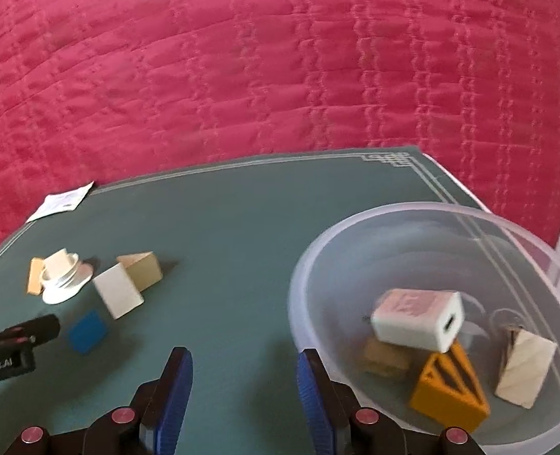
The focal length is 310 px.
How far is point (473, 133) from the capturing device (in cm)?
52.1

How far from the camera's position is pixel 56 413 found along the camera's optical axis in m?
0.146

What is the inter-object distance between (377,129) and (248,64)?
0.252 m

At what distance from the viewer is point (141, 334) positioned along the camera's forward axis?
0.212 metres

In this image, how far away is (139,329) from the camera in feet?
0.712

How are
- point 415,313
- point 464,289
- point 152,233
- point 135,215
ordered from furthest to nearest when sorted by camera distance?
1. point 135,215
2. point 152,233
3. point 464,289
4. point 415,313

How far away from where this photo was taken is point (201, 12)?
1.455 feet

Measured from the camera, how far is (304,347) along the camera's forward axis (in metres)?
0.150

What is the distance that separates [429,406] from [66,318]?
297 mm

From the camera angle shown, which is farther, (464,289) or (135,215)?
(135,215)

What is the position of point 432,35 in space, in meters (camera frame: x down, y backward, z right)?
(-0.359, -0.445, 0.285)

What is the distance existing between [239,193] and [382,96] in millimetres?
321

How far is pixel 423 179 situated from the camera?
406mm

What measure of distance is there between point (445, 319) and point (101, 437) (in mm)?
152

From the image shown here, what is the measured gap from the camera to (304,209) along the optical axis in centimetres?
35.7

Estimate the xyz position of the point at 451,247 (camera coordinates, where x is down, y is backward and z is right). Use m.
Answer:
(0.012, -0.253, 0.156)

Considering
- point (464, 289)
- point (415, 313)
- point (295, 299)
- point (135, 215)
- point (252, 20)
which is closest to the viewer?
point (415, 313)

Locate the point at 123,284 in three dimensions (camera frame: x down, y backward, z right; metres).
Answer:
(0.046, -0.242, -0.133)

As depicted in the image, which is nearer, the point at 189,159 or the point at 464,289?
the point at 464,289

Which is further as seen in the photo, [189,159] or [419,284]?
[189,159]

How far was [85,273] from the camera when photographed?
0.286 metres

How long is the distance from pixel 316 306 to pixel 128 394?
0.445 ft

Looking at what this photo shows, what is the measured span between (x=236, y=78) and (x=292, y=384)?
49.8 cm
